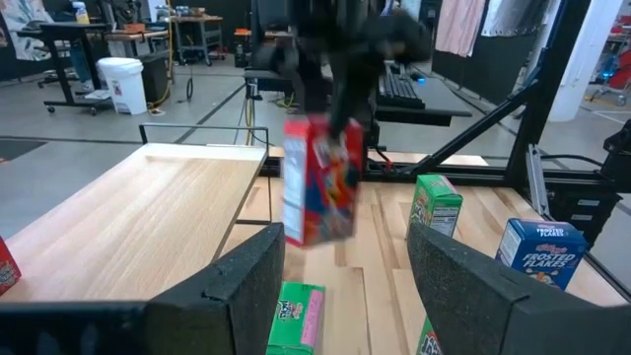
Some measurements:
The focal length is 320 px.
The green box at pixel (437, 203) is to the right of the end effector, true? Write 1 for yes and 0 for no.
1
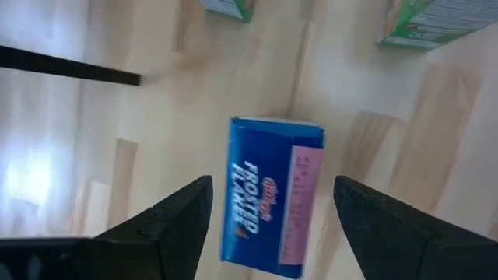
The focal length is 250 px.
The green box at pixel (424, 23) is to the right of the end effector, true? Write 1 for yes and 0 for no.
1
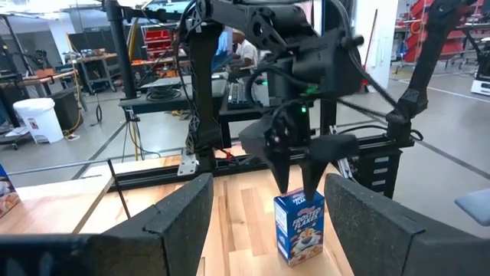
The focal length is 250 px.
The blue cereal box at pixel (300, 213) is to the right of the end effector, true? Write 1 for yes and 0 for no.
1
